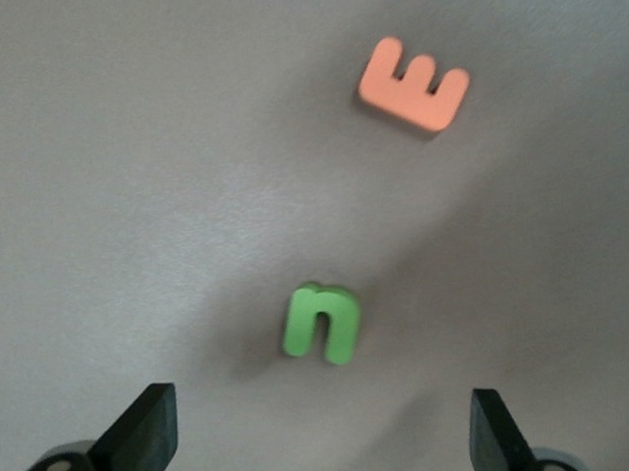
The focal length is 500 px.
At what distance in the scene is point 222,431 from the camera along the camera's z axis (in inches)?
7.36

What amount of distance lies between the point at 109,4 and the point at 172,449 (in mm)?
146

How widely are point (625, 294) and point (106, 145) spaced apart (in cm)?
18.7

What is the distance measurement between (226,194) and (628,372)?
0.153 m

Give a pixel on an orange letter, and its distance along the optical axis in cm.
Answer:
(413, 84), 15.6 cm

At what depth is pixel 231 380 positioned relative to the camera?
0.184 meters

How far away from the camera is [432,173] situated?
0.546 feet

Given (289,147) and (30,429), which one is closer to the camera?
(289,147)

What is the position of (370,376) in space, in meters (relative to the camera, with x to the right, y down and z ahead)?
(0.020, 0.050, 0.178)

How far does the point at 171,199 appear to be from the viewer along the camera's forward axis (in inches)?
7.02

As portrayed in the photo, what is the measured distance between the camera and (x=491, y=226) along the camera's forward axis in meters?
0.166

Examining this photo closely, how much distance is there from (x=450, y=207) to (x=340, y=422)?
0.087 m

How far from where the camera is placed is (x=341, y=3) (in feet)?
0.535

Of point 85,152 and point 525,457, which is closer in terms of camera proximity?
point 525,457

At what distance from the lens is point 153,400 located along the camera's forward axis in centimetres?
14.2

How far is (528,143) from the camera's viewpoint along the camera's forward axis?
0.161m

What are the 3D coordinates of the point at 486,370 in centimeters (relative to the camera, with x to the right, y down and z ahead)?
(6.1, 4.8, 17.3)

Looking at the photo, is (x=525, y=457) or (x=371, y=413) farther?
(x=371, y=413)

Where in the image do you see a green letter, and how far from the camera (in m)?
(342, 329), 0.169 m
